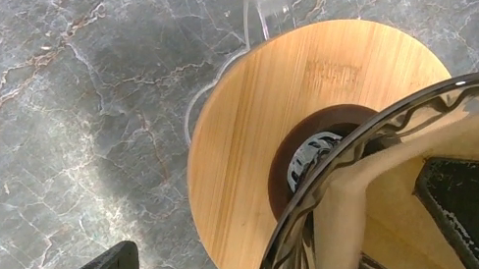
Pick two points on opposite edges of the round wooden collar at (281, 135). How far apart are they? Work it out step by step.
Actual span ≈ 10.3 cm
Edges: (197, 229), (383, 24)
Span in the image = sqrt((383 - 197)^2 + (229 - 24)^2) = 277 px
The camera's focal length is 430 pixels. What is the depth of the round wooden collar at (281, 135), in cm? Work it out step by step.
Distance = focal length * actual span / span in the image = 430 * 10.3 / 277 = 16.0 cm
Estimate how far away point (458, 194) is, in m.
0.124
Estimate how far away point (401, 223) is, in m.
0.147
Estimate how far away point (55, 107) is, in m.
0.227
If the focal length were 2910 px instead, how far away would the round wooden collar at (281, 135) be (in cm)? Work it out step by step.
Distance = focal length * actual span / span in the image = 2910 * 10.3 / 277 = 108.2 cm
